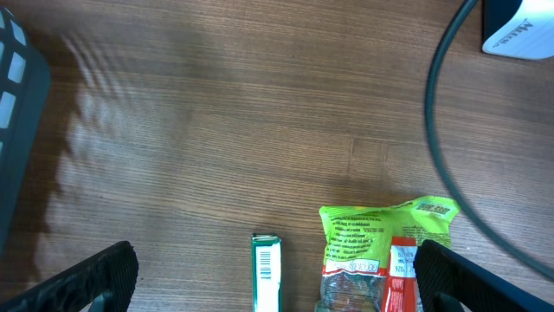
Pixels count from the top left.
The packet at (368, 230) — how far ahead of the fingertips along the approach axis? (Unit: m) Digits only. 0.117
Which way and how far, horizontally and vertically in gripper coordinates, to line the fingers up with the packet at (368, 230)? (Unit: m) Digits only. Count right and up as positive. 0.078, -0.090
